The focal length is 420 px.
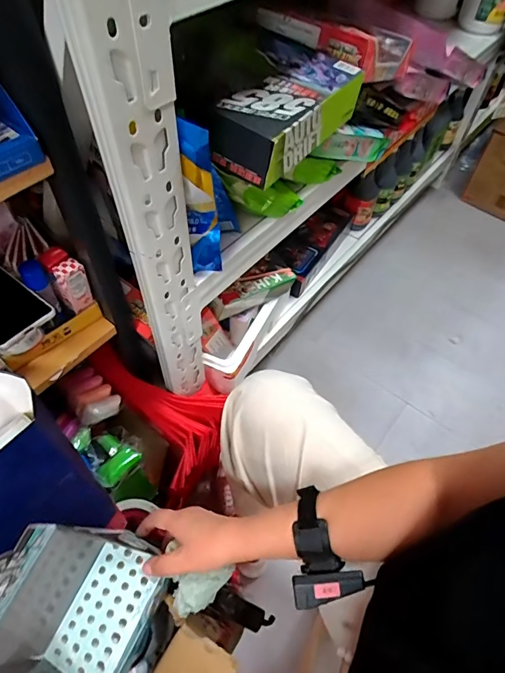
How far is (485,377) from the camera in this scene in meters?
1.133

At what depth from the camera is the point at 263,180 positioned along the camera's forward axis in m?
0.513

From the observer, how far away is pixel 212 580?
464 mm

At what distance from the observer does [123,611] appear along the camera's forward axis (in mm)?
458

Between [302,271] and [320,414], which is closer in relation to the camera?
[320,414]

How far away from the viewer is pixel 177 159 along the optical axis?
1.412ft

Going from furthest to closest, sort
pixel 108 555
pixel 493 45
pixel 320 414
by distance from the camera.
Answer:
pixel 493 45 → pixel 320 414 → pixel 108 555

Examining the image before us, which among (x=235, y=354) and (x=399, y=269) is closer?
(x=235, y=354)

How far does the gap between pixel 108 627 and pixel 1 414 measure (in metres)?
0.284

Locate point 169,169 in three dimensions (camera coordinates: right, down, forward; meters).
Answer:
(-0.085, -0.171, 0.429)

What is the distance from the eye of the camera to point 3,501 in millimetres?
396

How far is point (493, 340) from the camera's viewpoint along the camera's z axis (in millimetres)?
1193

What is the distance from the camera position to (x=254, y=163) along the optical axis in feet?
1.636

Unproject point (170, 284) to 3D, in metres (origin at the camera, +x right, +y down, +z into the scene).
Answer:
(-0.107, -0.067, 0.539)

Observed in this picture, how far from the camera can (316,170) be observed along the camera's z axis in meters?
0.699

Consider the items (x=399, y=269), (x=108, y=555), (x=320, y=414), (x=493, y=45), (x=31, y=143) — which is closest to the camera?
(x=31, y=143)

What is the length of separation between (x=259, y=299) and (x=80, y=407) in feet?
1.343

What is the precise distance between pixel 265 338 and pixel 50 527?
2.157 feet

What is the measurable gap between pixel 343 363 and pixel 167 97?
0.901m

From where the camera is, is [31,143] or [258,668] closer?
[31,143]

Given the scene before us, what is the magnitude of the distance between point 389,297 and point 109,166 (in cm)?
108.7

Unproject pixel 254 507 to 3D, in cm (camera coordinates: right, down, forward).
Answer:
(0.4, 27.0, 65.8)

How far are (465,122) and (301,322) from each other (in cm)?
82.9
